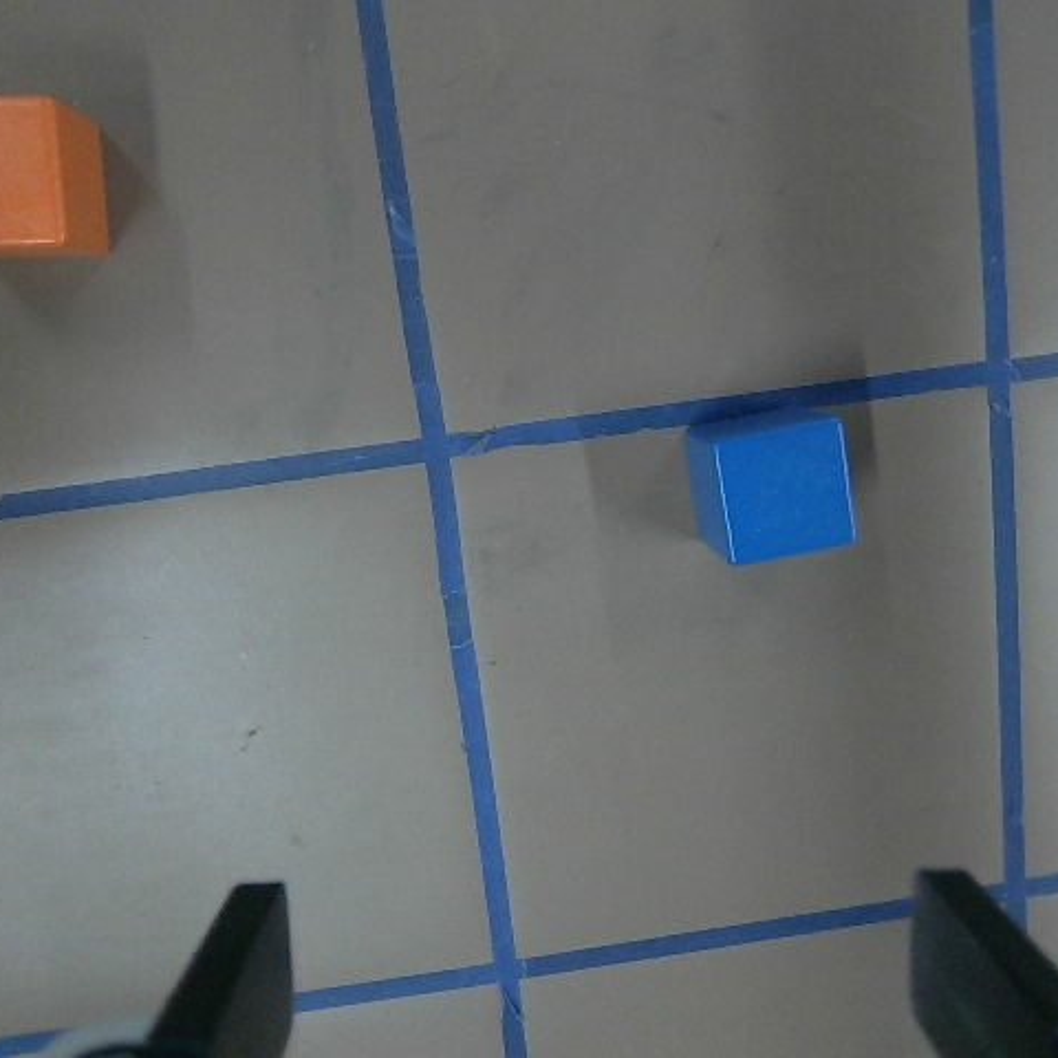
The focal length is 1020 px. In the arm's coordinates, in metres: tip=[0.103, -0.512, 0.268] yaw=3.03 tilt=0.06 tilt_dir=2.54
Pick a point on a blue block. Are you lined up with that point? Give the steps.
Blue block: at (770, 479)
Going straight down, the gripper lands at: (513, 589)
Error right in the picture ≈ 0.093 m
Error up in the picture ≈ 0.049 m
Picture right, in the arm's axes = (cos(yaw), sin(yaw)) = (cos(3.03), sin(3.03)) = (-0.994, 0.111)
Picture up, in the arm's axes = (-sin(yaw), cos(yaw)) = (-0.111, -0.994)
Move = error right × picture right + error up × picture up = 0.093 × (-0.994, 0.111) + 0.049 × (-0.111, -0.994) = (-0.098, -0.038) m
Goal = tip + move = (0.103, -0.512) + (-0.098, -0.038) = (0.005, -0.550) m
Distance to move = √((-0.098)² + (-0.038)²) = 0.105 m
Lined up (within 0.02 m)? 0.105 ≥ 0.02, so no
